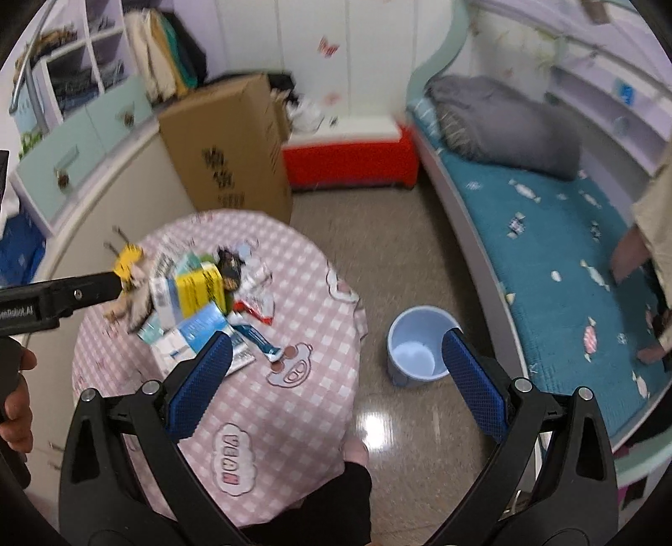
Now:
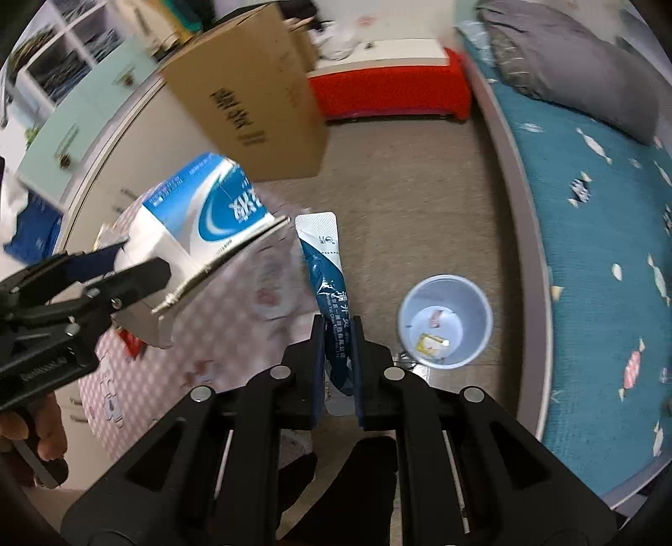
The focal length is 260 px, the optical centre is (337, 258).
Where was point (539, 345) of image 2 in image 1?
[507, 340]
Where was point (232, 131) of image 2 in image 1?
[216, 190]
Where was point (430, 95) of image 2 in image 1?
[383, 166]
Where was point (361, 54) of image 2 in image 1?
[326, 130]
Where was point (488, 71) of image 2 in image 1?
[436, 143]
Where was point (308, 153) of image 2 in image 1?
[280, 218]
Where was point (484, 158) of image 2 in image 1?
[430, 218]
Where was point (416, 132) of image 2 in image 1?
[370, 200]
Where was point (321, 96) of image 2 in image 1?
[290, 167]
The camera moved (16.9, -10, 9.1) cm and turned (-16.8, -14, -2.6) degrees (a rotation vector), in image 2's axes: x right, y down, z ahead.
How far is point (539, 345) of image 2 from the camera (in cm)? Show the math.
Same point in image 1: (507, 340)
Lens distortion: too large to triangulate
Depth ~ 42.5 cm
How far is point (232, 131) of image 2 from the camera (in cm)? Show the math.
Same point in image 1: (216, 190)
Lens distortion: too large to triangulate
Depth ~ 99.3 cm
